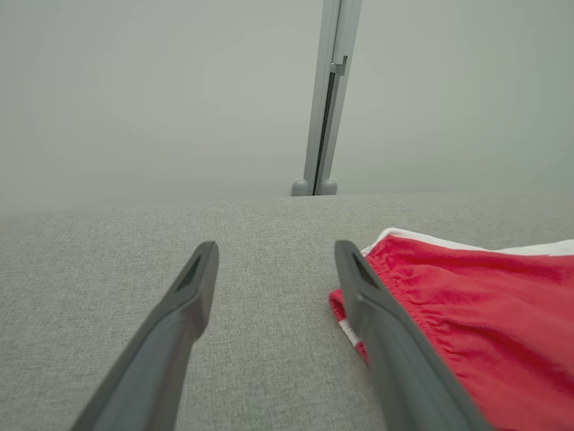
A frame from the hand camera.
Operator: Point (255, 230) and point (297, 16): how much farther off is the second one? Use inches.
Robot: Around 9.4 in
Operator: Could you figure out which of point (324, 211) and point (315, 267) is farther away?
Robot: Point (324, 211)
Operator: Estimate how far point (324, 211) lies from point (404, 379) in the physical scene. Use inches.
Robot: Around 11.4 in
Operator: From this vantage point, how far off is point (94, 239)? Use inches.
Robot: Around 10.9 in
